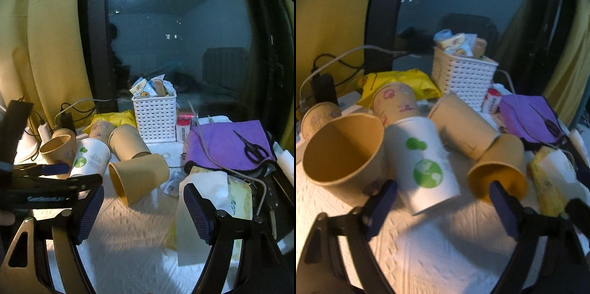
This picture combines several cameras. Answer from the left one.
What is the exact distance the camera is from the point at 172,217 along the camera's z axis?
0.180 m

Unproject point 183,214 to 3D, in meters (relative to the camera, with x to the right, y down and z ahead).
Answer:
(0.038, 0.068, 0.126)

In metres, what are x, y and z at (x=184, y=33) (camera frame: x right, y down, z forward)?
(0.145, -0.434, 0.385)

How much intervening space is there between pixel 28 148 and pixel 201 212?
0.515m

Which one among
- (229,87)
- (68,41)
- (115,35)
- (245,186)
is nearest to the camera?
(245,186)

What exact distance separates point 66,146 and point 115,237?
0.175 m

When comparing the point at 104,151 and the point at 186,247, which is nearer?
the point at 186,247

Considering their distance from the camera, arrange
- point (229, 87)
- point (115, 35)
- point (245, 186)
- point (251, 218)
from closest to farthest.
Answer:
point (251, 218)
point (245, 186)
point (115, 35)
point (229, 87)

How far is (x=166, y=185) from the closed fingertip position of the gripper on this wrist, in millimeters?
111

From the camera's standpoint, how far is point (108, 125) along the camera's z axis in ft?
1.068

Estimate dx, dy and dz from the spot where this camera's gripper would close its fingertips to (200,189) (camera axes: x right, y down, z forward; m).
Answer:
(0.064, 0.012, 0.020)

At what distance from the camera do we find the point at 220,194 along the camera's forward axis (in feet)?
0.449

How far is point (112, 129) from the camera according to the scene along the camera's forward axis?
325mm

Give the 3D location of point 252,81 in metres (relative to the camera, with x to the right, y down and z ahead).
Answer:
(0.595, -0.367, 0.549)

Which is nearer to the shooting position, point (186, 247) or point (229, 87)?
point (186, 247)

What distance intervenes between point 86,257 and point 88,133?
29.5cm

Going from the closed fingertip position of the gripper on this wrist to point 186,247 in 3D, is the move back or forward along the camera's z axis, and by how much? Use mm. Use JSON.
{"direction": "back", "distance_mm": 28}

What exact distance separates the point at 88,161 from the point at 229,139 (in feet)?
0.941

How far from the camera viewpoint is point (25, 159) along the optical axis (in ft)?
1.063

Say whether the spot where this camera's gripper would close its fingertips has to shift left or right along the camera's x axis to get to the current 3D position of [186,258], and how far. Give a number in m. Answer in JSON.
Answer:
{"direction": "right", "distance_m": 0.038}

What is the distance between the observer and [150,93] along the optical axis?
0.312m

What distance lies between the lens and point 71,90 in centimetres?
34.1

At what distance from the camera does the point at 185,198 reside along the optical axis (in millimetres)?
110

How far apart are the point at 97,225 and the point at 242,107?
74.3cm

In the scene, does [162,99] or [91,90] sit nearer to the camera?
[162,99]

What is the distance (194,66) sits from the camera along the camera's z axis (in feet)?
1.525

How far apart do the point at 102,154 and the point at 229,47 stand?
0.695m
